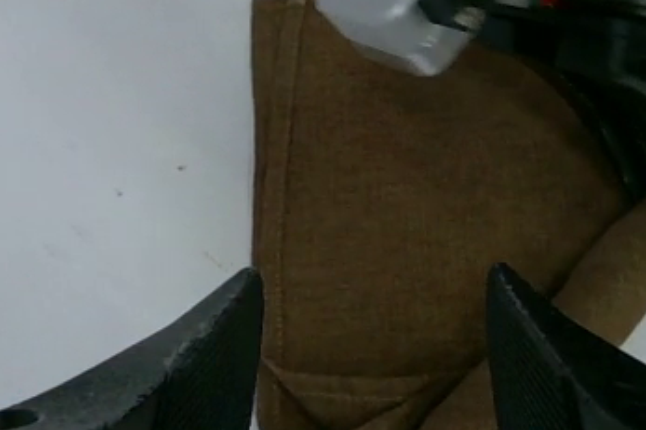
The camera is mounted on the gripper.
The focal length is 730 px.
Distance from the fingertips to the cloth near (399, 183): 17 centimeters.
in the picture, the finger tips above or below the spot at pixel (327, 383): Above.
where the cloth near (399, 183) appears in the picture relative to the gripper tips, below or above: Above.
